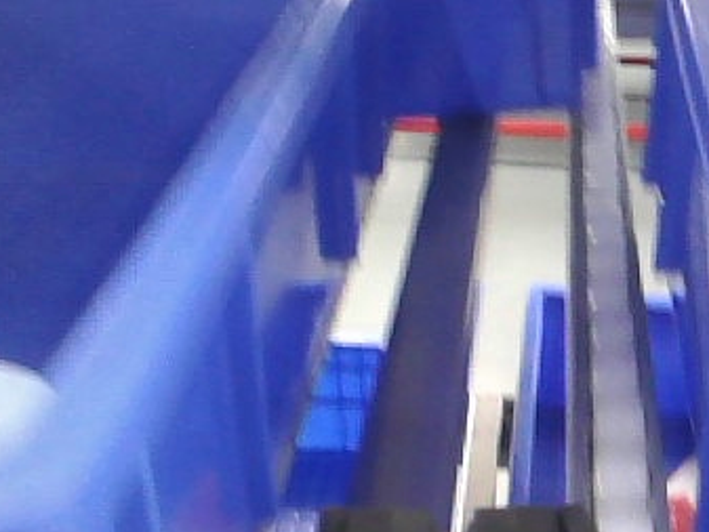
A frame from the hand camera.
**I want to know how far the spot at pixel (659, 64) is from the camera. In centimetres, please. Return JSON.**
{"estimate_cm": 54.9}

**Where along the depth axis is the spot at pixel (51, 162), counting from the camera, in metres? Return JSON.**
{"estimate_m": 0.694}

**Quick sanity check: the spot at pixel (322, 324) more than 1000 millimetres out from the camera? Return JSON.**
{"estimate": false}

